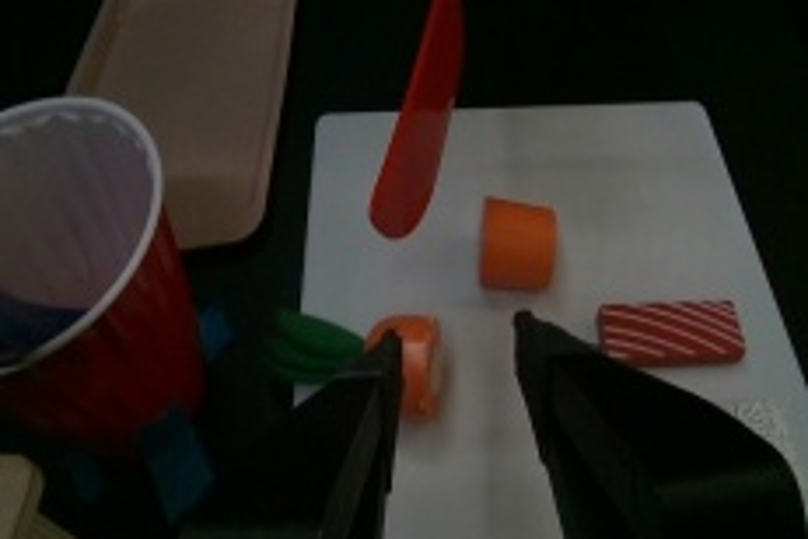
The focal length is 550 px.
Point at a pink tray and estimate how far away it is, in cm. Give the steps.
Pixel: (197, 75)
Opposite edges: (72, 82), (276, 111)
Apparent size = √((276 - 72)² + (111 - 82)²) = 206 px
Actual size ≈ 14.9 cm
Depth = focal length · actual size / apparent size = 550 · 14.9 / 206 = 39.8 cm
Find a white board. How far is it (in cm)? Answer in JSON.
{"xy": [648, 194], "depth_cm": 35.9}
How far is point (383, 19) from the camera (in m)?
0.437
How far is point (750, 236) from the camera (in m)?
0.345
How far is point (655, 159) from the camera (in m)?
0.373
